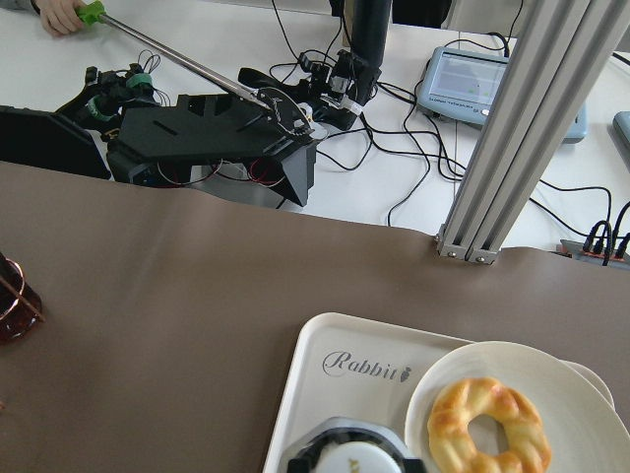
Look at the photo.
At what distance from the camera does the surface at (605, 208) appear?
about 73 cm
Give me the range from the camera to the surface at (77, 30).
about 101 cm
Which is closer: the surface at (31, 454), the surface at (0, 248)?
the surface at (31, 454)
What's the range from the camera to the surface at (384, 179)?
about 76 cm
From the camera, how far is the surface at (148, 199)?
about 59 cm
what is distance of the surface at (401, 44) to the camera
about 101 cm
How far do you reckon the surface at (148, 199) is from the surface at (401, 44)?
about 70 cm
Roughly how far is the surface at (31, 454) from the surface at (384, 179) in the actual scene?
about 59 cm
